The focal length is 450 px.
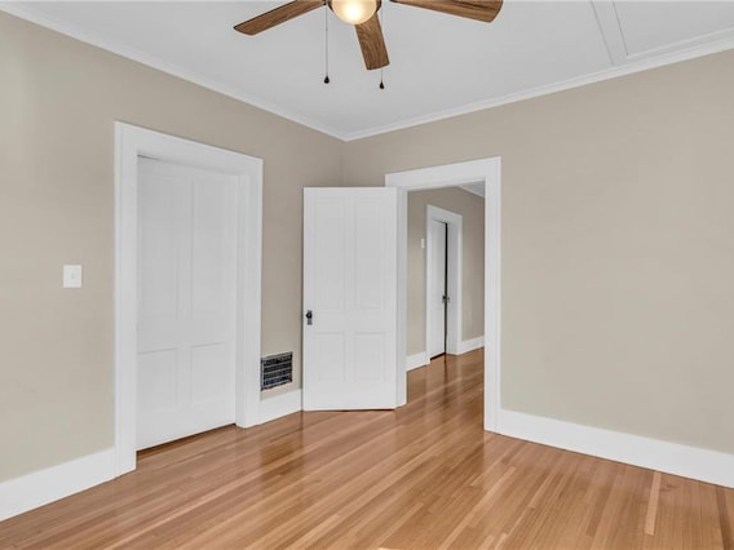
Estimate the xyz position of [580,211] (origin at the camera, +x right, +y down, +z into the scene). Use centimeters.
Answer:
(154, -46, 318)

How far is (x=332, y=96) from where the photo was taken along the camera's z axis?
3.63 meters

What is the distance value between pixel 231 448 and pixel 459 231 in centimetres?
470

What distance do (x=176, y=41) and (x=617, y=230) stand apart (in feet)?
10.3

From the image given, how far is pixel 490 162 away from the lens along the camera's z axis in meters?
3.62

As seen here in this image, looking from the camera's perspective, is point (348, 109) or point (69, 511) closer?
point (69, 511)

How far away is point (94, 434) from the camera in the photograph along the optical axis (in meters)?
2.76

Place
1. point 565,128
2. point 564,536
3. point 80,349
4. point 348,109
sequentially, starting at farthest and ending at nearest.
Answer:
point 348,109
point 565,128
point 80,349
point 564,536

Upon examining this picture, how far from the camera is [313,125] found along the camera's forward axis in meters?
4.23

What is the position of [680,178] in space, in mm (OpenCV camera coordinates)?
(2009, -617, 2807)

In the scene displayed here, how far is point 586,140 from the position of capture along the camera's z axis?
3171 millimetres

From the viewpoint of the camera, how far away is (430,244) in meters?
6.43

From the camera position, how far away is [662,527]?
2.22 m

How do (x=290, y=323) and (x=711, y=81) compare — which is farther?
(x=290, y=323)

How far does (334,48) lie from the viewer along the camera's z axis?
9.35 ft

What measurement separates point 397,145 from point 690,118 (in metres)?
2.30

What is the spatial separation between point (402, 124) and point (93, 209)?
2.63 m

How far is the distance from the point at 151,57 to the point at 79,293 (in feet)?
5.26

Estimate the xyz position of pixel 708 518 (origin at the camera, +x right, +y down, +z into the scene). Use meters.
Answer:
(1.80, 1.28, 2.30)

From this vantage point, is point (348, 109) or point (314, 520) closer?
point (314, 520)

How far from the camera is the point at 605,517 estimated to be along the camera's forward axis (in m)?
2.33

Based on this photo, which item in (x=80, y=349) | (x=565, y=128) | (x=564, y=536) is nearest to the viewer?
(x=564, y=536)

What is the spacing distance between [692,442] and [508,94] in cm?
274
